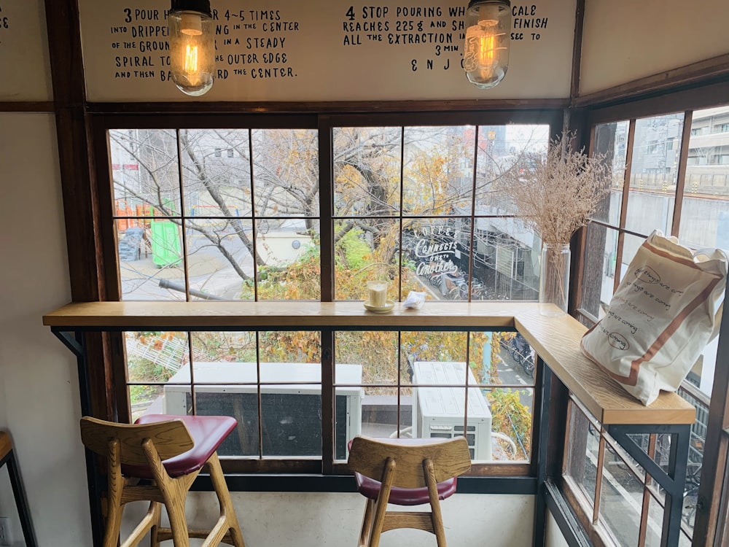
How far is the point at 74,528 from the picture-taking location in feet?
8.56

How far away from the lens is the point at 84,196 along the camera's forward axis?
7.66 feet

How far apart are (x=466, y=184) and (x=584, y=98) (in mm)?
567

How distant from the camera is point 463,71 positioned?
2.22 m

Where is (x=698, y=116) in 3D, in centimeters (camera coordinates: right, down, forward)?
(94, -44, 151)

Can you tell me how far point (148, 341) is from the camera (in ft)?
8.37

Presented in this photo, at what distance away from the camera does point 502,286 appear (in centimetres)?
244

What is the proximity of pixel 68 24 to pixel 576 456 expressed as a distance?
9.24ft

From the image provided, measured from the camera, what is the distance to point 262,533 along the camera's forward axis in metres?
2.62

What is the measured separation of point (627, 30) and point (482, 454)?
74.0 inches

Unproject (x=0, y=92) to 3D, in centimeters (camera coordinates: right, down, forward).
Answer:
(-154, -76, 228)

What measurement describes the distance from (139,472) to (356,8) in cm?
197

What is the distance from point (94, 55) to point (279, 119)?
809 millimetres

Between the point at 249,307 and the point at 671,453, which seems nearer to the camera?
the point at 671,453

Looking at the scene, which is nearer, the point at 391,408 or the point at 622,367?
the point at 622,367

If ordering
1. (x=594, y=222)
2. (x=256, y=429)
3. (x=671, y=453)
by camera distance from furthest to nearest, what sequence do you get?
(x=256, y=429) > (x=594, y=222) > (x=671, y=453)

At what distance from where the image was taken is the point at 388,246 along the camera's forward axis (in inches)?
95.0

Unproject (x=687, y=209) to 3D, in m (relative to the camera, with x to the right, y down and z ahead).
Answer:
(0.92, -0.18, 1.53)

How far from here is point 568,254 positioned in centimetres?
203

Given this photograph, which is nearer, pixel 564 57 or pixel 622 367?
pixel 622 367

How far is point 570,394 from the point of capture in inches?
93.7

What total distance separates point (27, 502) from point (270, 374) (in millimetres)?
1333

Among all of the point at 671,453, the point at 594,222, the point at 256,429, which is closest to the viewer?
the point at 671,453
